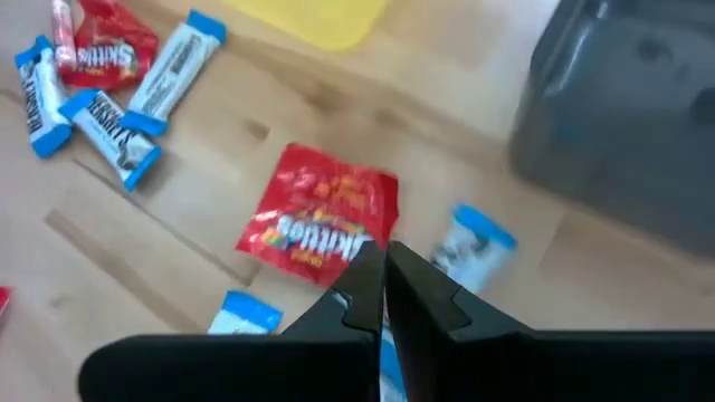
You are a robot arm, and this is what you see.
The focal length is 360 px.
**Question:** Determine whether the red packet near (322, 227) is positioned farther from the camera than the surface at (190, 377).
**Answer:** Yes

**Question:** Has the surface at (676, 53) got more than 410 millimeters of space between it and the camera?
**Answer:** No

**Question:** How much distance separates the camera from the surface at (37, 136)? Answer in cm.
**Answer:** 25.1 centimeters or so.

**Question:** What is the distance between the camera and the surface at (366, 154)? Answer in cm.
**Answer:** About 21.5 centimeters from the camera.

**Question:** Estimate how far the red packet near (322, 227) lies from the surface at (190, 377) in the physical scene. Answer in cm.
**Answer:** Around 16.5 centimeters.

